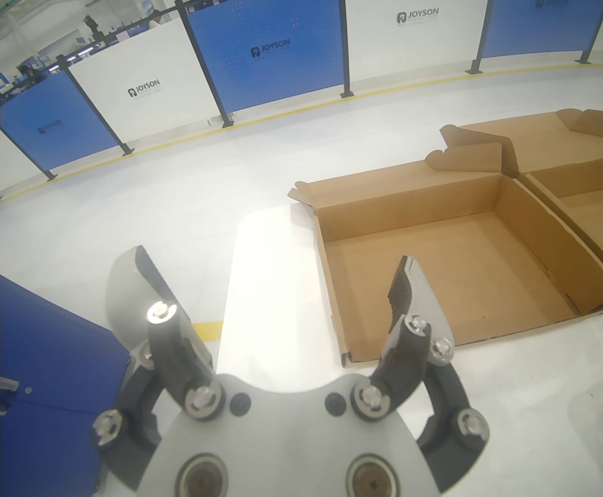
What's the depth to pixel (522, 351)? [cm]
I'd say 24.3 cm.
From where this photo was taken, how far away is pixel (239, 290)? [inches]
It's 14.9 in away.
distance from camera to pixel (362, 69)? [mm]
Estimated at 2388 mm.
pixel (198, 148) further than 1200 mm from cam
yes
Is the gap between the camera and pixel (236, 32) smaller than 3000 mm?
yes
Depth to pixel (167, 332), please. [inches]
I'd estimate 2.9 in.
